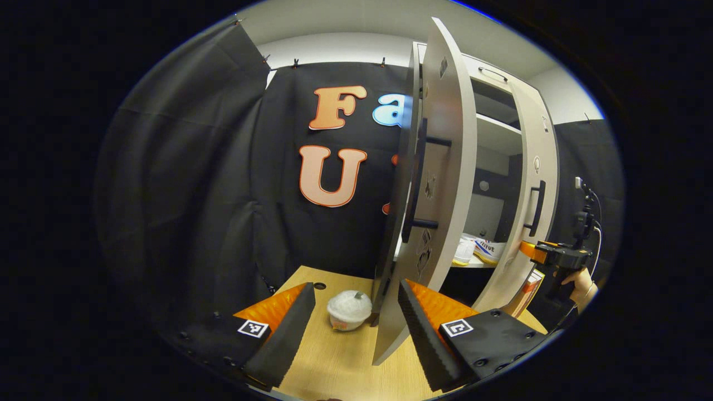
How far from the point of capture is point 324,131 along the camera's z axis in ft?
2.57

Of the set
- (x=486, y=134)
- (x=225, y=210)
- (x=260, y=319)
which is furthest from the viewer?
(x=225, y=210)

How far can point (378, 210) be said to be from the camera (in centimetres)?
81.1

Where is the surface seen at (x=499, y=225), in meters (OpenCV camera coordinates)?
(0.645, 0.120, 0.609)

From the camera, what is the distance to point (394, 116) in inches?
28.72

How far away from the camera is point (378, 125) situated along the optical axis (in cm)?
75.2

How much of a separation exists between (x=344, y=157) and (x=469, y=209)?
608mm

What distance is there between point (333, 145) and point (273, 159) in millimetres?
317

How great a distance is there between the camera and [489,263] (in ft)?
1.18

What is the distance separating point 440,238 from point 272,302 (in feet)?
0.53

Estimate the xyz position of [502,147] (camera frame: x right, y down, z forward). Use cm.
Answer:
(58.7, -24.9, 50.7)

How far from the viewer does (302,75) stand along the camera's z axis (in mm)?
737

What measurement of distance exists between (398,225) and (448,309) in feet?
1.09

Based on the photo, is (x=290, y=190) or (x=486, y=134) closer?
(x=486, y=134)

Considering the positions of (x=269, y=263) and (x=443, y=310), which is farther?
(x=269, y=263)

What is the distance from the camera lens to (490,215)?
0.62m

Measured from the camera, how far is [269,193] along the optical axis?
829 mm

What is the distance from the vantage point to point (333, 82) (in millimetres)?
733

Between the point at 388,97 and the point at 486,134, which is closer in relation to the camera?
the point at 486,134

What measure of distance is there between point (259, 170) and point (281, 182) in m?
0.14

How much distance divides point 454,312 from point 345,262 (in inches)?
34.84

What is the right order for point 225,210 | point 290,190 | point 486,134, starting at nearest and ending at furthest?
point 486,134
point 225,210
point 290,190

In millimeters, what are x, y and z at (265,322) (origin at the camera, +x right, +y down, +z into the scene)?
(-54, 81, 72)
